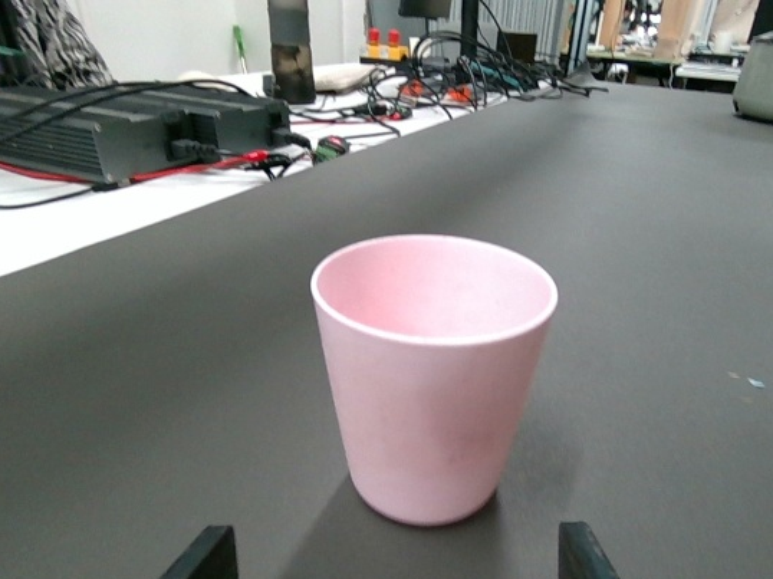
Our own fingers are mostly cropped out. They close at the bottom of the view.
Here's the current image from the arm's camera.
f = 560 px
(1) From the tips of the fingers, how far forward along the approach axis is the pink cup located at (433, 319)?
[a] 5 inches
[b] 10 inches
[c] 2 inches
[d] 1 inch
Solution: [c] 2 inches
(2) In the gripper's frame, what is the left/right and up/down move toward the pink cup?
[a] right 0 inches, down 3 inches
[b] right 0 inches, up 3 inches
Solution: [b] right 0 inches, up 3 inches
